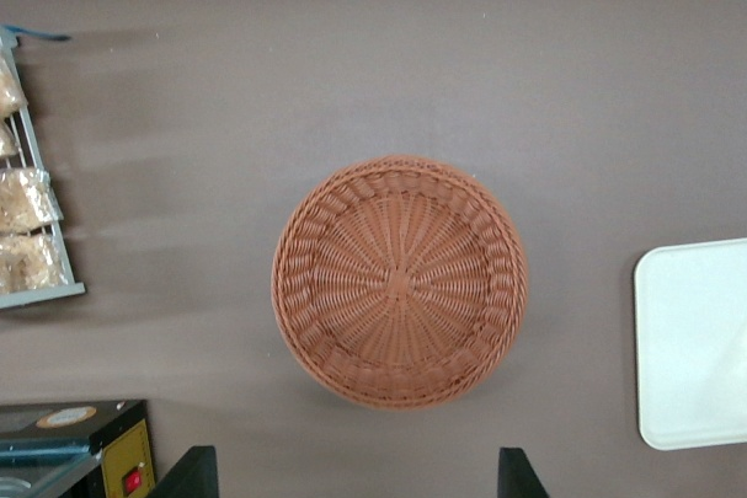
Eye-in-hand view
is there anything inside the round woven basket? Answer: No, the basket is empty.
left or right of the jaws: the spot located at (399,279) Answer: right
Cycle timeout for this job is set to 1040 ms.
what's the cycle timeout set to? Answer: The cycle timeout is 1040 ms.
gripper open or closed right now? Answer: Open, fingers wide apart.
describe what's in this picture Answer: A top-down view of a grey surface with a round brown woven basket in the middle, a white tray at the right, a rack of clear-wrapped packs at the left, a black and yellow machine with a red switch at the lower left, and two dark gripper fingers at the bottom edge.
